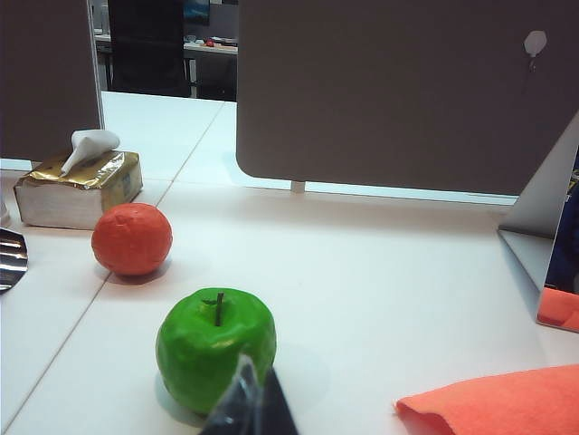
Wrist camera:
Input: Camera-to-point at (x=522, y=276) range? Report lengths in metres. Leave out the unit.
Output: 0.485
Input: Could you tell me how far apart the point at (x=156, y=266) and the point at (x=522, y=276) really are? Report lengths in metres. Leave out the unit.
Output: 0.412
Input: Estimate the real-world distance between the point at (x=142, y=45) and the point at (x=260, y=108). Report lengths in metres. Leave out the unit.
Output: 2.617
Input: Work out how far the point at (x=260, y=108) is from the camera's viewpoint. Report lengths in metres. Leave out the unit.
Output: 0.600
Input: is the point at (x=437, y=289) behind the point at (x=303, y=112) depth-wise
Yes or no?
Output: no
Input: depth of the point at (x=156, y=266)
Report lengths in metres. Leave out the unit.
Output: 0.414
Input: Which has the larger depth value, the point at (x=142, y=45) or the point at (x=417, y=362)?
Output: point at (x=142, y=45)
